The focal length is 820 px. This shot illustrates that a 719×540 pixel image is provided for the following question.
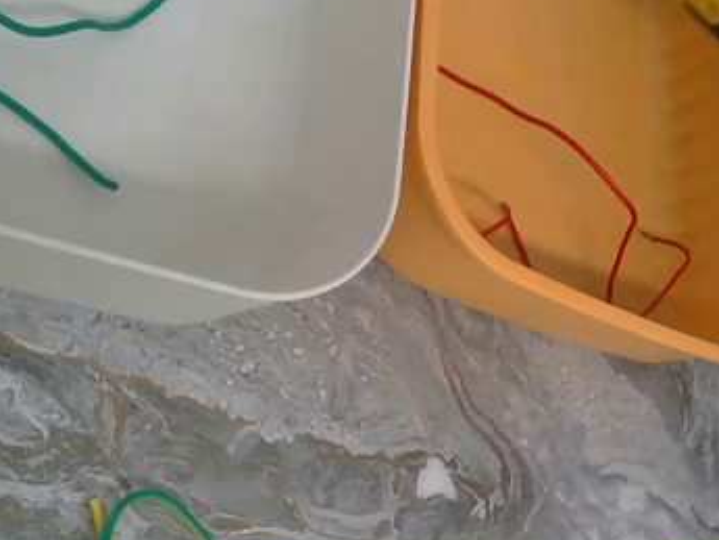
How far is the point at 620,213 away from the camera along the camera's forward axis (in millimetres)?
453

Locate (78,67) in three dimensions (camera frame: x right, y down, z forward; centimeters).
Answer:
(-9.5, -6.9, 29.6)

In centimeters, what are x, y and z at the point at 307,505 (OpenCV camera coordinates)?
(-1.9, 8.8, 30.7)

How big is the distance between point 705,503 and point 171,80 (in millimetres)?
361

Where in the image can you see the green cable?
(65, 28)

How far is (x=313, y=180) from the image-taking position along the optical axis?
12.06 inches

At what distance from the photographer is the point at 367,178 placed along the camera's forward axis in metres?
0.277

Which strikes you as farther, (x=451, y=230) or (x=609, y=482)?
(x=609, y=482)

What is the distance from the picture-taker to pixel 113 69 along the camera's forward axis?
30.2cm

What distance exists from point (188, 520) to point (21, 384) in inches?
2.64

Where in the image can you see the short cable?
[142, 495]

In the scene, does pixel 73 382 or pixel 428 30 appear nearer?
pixel 73 382

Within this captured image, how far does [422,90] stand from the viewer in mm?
290

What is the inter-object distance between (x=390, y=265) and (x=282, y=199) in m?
0.054

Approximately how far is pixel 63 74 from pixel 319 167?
3.56 inches

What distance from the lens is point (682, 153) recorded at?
1.552ft

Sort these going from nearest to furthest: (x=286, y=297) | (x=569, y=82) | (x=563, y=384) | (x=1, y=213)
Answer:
(x=286, y=297), (x=1, y=213), (x=563, y=384), (x=569, y=82)

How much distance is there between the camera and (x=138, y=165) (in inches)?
11.72

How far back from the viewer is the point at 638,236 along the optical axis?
1.495 ft
